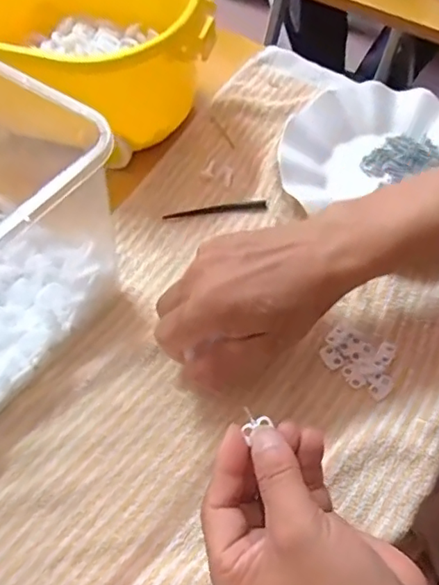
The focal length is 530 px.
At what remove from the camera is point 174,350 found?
33.5 centimetres

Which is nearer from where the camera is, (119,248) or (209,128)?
(119,248)

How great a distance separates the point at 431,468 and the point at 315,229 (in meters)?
0.173

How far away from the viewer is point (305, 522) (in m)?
0.227

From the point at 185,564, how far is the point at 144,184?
12.33 inches

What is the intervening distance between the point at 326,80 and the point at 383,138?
100mm

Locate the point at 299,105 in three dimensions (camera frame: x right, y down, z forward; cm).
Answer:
(7.9, -17.7, 52.5)

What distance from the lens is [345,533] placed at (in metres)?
0.227

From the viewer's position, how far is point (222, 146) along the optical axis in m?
0.497

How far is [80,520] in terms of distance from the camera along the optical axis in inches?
12.83

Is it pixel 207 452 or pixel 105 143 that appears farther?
pixel 207 452

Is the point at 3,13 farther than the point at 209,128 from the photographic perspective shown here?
Yes

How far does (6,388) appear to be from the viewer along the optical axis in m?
0.354

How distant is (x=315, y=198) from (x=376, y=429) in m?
0.197

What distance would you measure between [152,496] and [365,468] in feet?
0.452

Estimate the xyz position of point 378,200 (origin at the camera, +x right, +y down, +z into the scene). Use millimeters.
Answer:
(101, -58, 335)

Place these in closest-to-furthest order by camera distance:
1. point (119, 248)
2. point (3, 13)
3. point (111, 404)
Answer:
point (111, 404)
point (119, 248)
point (3, 13)

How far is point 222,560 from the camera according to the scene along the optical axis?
248 mm

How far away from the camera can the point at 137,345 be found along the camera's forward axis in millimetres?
388

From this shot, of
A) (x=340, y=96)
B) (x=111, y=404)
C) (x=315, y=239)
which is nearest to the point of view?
(x=315, y=239)

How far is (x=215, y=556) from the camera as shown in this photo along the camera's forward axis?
0.251 m

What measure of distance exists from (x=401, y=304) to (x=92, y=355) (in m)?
0.232

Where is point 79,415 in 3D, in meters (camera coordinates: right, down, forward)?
(-0.094, 0.084, 0.364)
